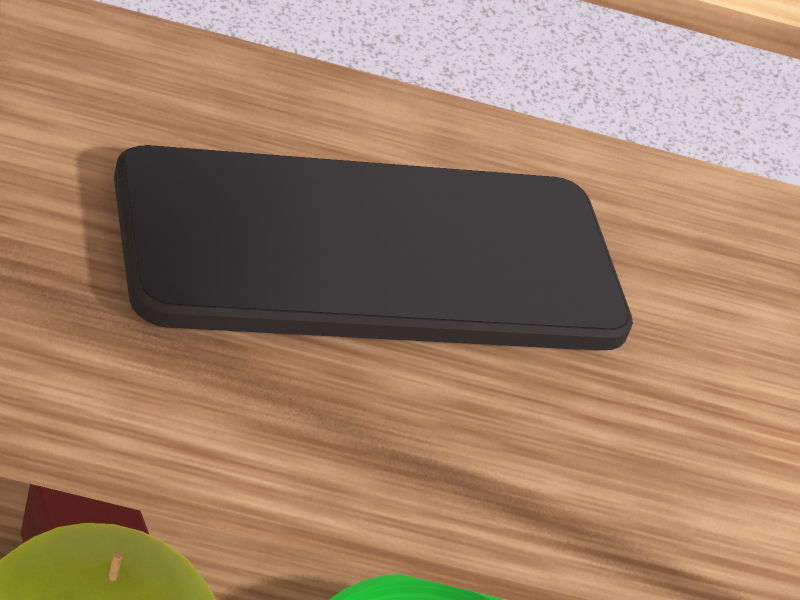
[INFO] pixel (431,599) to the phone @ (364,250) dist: 7 inches
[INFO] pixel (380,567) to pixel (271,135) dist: 6 inches
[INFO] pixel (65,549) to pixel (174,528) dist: 5 inches
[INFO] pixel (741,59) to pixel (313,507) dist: 70 inches
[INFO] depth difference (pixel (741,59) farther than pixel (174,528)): 59 inches
